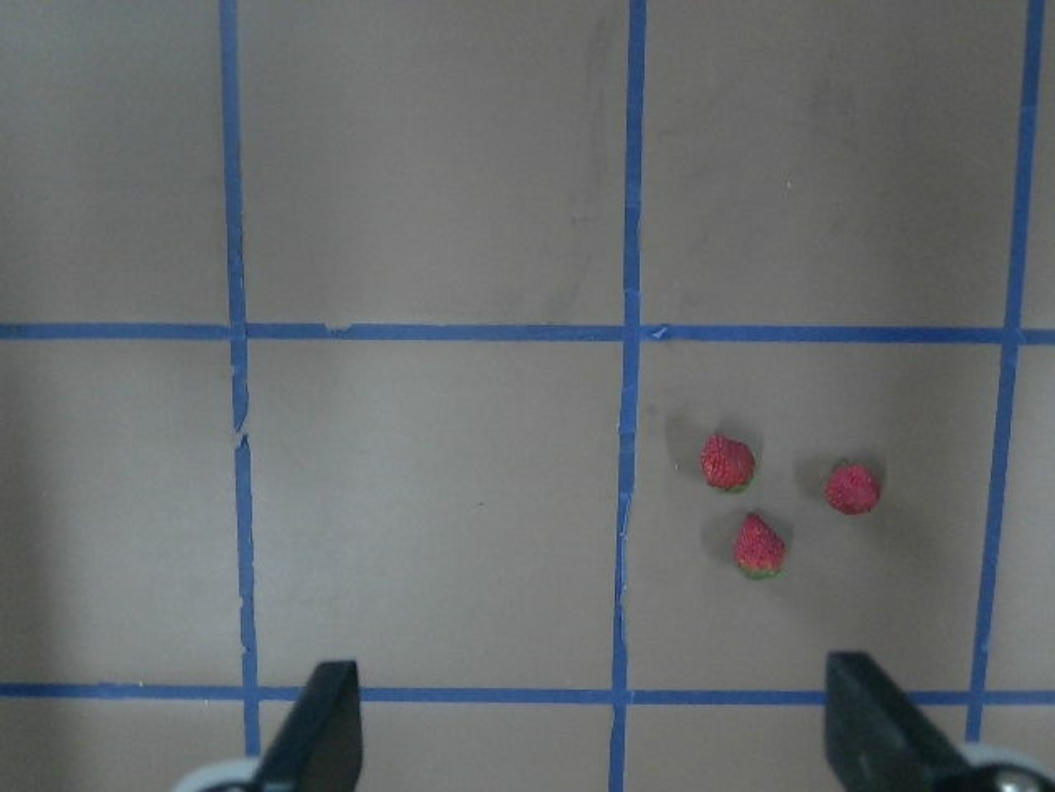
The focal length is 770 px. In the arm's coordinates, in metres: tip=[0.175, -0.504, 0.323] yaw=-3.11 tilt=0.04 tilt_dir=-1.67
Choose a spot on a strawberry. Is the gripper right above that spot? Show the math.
Strawberry: pixel (760, 551)
Going straight down, the gripper lands at: (551, 458)
Error right in the picture ≈ 0.126 m
Error up in the picture ≈ -0.057 m
Picture right, in the arm's axes = (cos(yaw), sin(yaw)) = (cos(-3.11), sin(-3.11)) = (-1.000, -0.032)
Picture up, in the arm's axes = (-sin(yaw), cos(yaw)) = (0.032, -1.000)
Move = error right × picture right + error up × picture up = 0.126 × (-1.000, -0.032) + (-0.057) × (0.032, -1.000) = (-0.128, 0.053) m
Target = tip + move = (0.175, -0.504) + (-0.128, 0.053) = (0.047, -0.451) m
Distance to move = √((-0.128)² + 0.053²) = 0.139 m
Lined up (within 0.02 m)? 0.139 ≥ 0.02, so no
